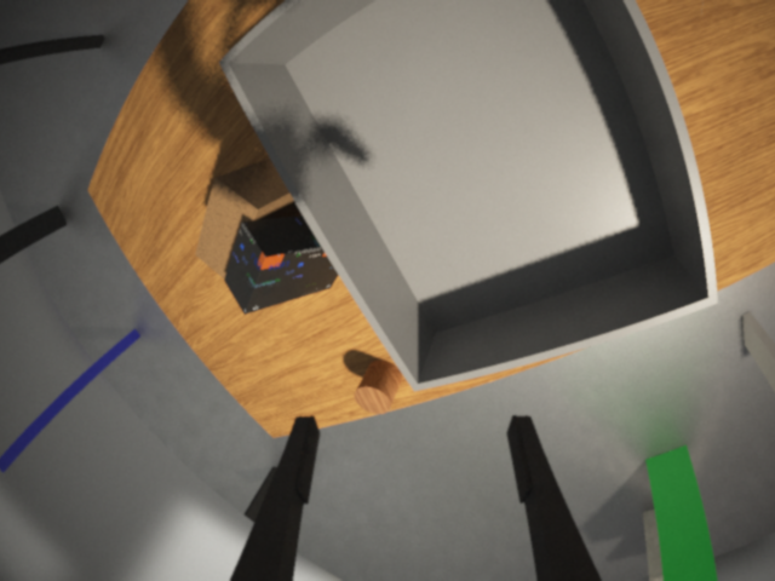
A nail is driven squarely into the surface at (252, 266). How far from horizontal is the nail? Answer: Roughly 67°.
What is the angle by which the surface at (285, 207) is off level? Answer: Roughly 90°.
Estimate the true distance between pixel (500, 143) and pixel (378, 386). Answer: Roughly 0.261 meters.
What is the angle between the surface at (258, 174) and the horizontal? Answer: Roughly 90°.
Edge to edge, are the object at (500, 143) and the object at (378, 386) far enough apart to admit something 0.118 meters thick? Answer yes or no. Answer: No.
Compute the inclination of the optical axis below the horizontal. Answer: Roughly 55°.
